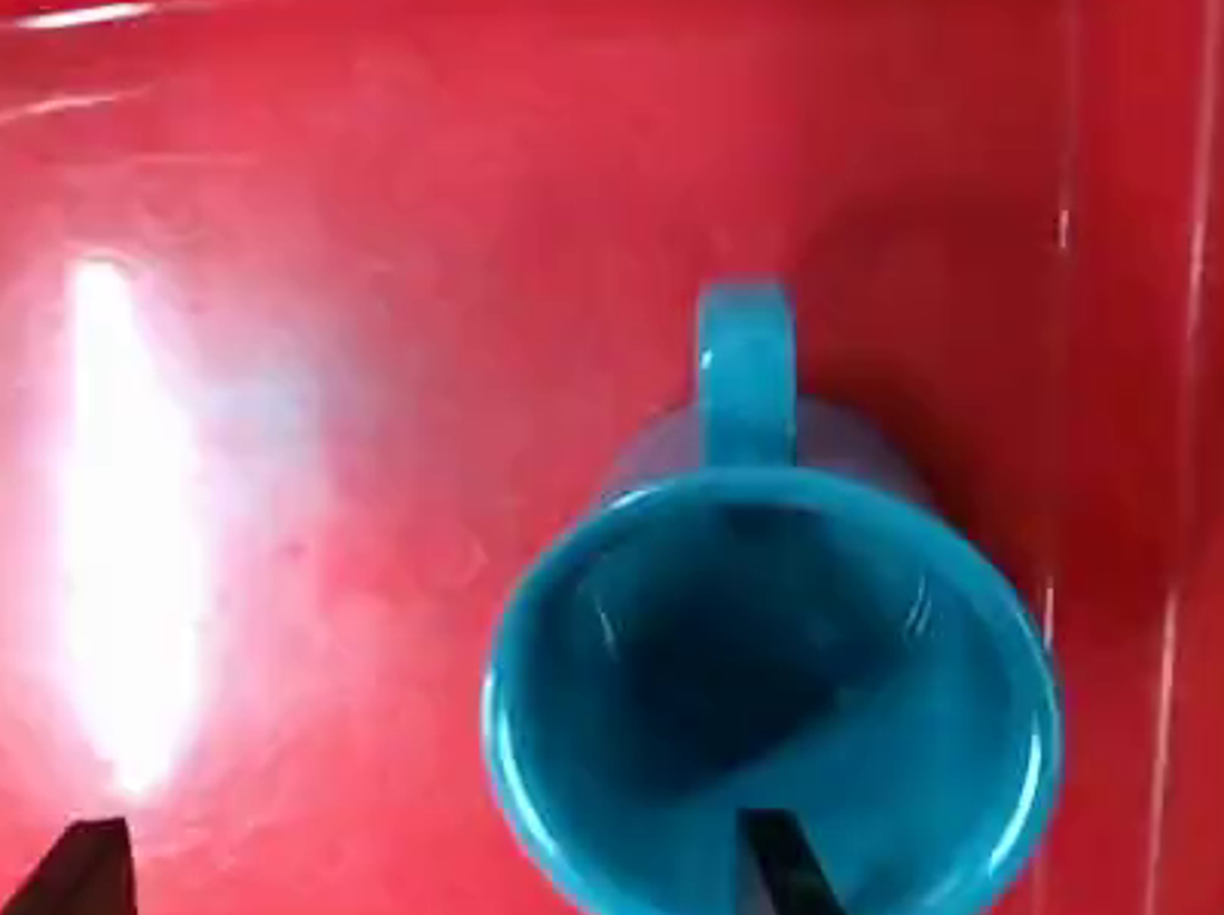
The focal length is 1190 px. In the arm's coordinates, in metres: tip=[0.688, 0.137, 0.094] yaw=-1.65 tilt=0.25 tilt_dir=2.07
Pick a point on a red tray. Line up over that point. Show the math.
Red tray: at (114, 263)
Where the gripper would land: (470, 777)
Error right in the image ~ -0.088 m
Error up in the image ~ 0.065 m
Image right, in the arm's axes = (cos(yaw), sin(yaw)) = (cos(-1.65), sin(-1.65)) = (-0.079, -0.997)
Image up, in the arm's axes = (-sin(yaw), cos(yaw)) = (0.997, -0.079)
Move = error right * image right + error up * image up = -0.088 * (-0.079, -0.997) + 0.065 * (0.997, -0.079) = (0.072, 0.083) m
Goal = tip + move = (0.688, 0.137) + (0.072, 0.083) = (0.760, 0.220) m
Length of the move = sqrt(0.072**2 + 0.083**2) = 0.110 m
Lined up before moving (within 0.02 m)? 0.110 >= 0.02, so no
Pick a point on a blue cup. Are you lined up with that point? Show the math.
Blue cup: at (758, 632)
Where the gripper would land: (470, 777)
Error right in the image ~ 0.039 m
Error up in the image ~ -0.002 m
Image right, in the arm's axes = (cos(yaw), sin(yaw)) = (cos(-1.65), sin(-1.65)) = (-0.079, -0.997)
Image up, in the arm's axes = (-sin(yaw), cos(yaw)) = (0.997, -0.079)
Move = error right * image right + error up * image up = 0.039 * (-0.079, -0.997) + (-0.002) * (0.997, -0.079) = (-0.005, -0.039) m
Goal = tip + move = (0.688, 0.137) + (-0.005, -0.039) = (0.683, 0.098) m
Length of the move = sqrt((-0.005)**2 + (-0.039)**2) = 0.039 m
Lined up (within 0.02 m)? 0.039 >= 0.02, so no
